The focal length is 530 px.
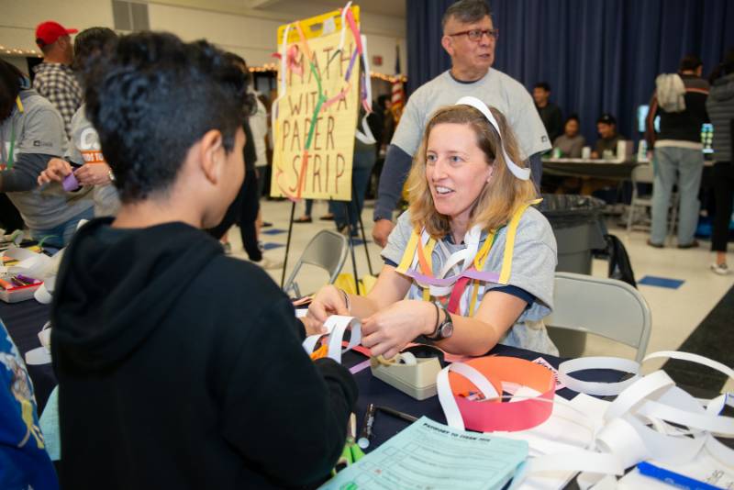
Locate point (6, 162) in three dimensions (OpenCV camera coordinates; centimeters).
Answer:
(-169, -39, 249)

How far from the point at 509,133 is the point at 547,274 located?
17.0 inches

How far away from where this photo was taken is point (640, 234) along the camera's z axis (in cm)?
605

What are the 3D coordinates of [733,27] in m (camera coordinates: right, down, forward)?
(4.36, -2.58, 6.29)

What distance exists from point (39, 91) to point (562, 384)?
3.70 meters

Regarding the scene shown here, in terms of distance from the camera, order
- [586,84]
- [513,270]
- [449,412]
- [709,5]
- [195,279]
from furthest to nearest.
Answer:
[586,84]
[709,5]
[513,270]
[449,412]
[195,279]

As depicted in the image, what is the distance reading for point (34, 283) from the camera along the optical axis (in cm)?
195

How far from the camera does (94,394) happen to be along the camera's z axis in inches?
25.0

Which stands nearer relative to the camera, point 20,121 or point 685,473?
point 685,473

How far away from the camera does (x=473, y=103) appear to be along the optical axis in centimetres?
149

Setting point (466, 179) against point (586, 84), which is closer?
point (466, 179)

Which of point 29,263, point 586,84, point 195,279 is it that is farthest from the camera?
point 586,84

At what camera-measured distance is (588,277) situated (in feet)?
5.31

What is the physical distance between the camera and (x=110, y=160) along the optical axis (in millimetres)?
638

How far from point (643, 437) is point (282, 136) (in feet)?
8.35

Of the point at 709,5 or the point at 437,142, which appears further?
the point at 709,5

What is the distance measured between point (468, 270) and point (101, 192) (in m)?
1.68

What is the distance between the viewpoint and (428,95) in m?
2.40

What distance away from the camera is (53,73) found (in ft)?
11.3

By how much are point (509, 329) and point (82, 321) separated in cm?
120

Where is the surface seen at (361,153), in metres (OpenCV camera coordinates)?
(-0.05, -0.89, 5.14)

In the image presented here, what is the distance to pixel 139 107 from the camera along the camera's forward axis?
60cm

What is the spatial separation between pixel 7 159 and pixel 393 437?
8.07ft
